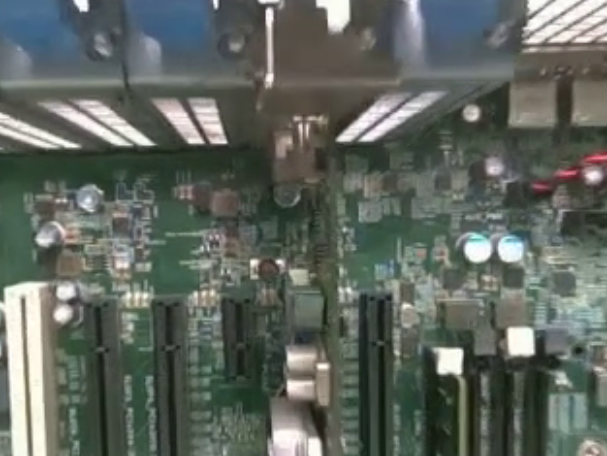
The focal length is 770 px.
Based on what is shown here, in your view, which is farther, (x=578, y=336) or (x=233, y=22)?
(x=578, y=336)

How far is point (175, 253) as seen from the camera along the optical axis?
0.746 feet

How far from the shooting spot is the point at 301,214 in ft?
0.76

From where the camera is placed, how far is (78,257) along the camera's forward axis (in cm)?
22.5

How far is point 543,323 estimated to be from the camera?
235 millimetres

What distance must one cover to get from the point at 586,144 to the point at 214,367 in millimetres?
130

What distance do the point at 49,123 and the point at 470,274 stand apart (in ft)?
0.43

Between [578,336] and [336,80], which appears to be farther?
[578,336]

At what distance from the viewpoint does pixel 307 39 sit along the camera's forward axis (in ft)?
0.40

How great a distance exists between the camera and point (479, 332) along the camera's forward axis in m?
0.22

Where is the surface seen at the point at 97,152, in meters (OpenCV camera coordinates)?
(-0.061, -0.022, 0.226)

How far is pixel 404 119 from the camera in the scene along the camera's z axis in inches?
6.83

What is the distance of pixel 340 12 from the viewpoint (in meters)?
0.12

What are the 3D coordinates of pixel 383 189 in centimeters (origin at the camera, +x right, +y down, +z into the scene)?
(2.4, -1.1, 23.2)

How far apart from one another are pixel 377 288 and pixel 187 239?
5.9cm

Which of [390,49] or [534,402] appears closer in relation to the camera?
[390,49]

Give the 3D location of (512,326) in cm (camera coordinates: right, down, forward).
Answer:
(6.2, 3.0, 22.9)

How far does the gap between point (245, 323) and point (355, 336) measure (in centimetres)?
3.4

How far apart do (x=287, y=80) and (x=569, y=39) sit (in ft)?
0.33

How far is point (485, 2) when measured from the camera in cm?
11.2

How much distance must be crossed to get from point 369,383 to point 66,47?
14.6 centimetres
